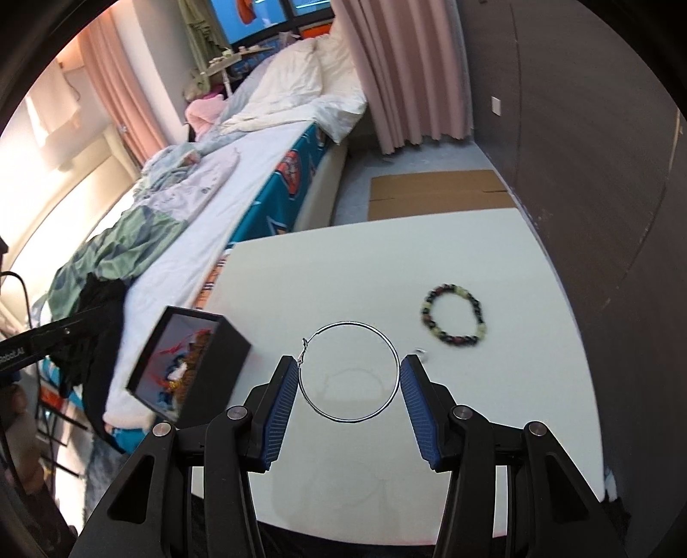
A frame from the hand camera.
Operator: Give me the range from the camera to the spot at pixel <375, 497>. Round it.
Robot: 16 cm
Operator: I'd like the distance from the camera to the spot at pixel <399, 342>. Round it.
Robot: 24 cm
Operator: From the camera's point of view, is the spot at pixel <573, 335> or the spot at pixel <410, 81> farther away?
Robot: the spot at pixel <410, 81>
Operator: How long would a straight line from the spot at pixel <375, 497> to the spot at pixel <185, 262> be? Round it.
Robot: 47 cm
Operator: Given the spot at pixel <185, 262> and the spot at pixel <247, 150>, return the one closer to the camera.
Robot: the spot at pixel <185, 262>
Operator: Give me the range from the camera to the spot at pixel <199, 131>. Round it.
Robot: 141 cm
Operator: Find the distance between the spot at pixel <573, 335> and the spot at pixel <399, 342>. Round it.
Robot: 18 cm
